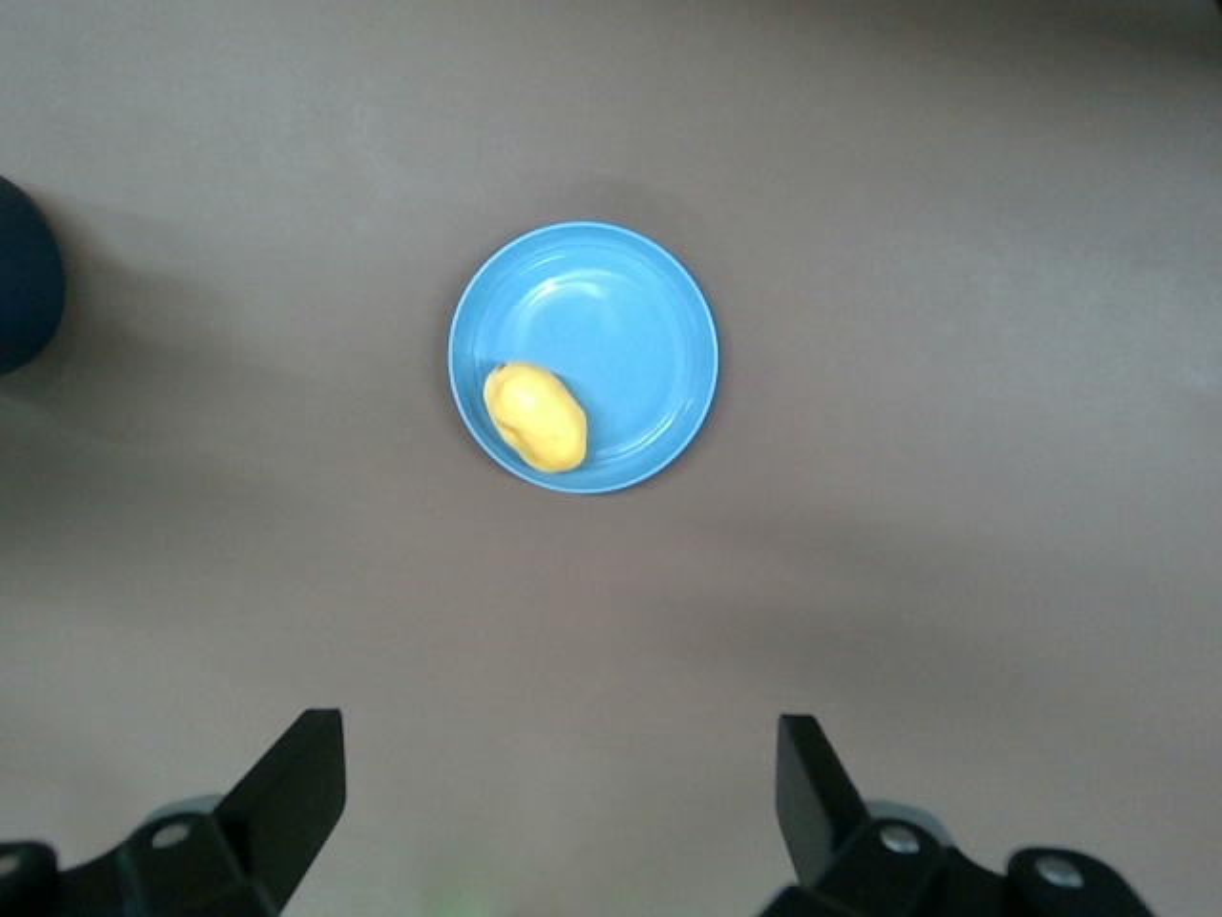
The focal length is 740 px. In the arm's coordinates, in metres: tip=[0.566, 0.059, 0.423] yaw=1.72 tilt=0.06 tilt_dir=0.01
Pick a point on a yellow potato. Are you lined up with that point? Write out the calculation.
Yellow potato: at (537, 415)
Where the gripper would land: (601, 442)
Error right in the image ≈ -0.043 m
Error up in the image ≈ 0.029 m
Image right, in the arm's axes = (cos(yaw), sin(yaw)) = (cos(1.72), sin(1.72)) = (-0.149, 0.989)
Image up, in the arm's axes = (-sin(yaw), cos(yaw)) = (-0.989, -0.149)
Move = error right × image right + error up × image up = -0.043 × (-0.149, 0.989) + 0.029 × (-0.989, -0.149) = (-0.022, -0.047) m
New position = tip + move = (0.566, 0.059) + (-0.022, -0.047) = (0.544, 0.012) m
Distance to move = √((-0.022)² + (-0.047)²) = 0.052 m
Lined up (within 0.02 m)? 0.052 ≥ 0.02, so no
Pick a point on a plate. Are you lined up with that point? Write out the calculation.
Plate: at (592, 304)
Where the gripper would land: (601, 442)
Error right in the image ≈ -0.005 m
Error up in the image ≈ 0.105 m
Image right, in the arm's axes = (cos(yaw), sin(yaw)) = (cos(1.72), sin(1.72)) = (-0.149, 0.989)
Image up, in the arm's axes = (-sin(yaw), cos(yaw)) = (-0.989, -0.149)
Move = error right × image right + error up × image up = -0.005 × (-0.149, 0.989) + 0.105 × (-0.989, -0.149) = (-0.103, -0.021) m
New position = tip + move = (0.566, 0.059) + (-0.103, -0.021) = (0.463, 0.038) m
Distance to move = √((-0.103)² + (-0.021)²) = 0.105 m
Lined up (within 0.02 m)? 0.105 ≥ 0.02, so no
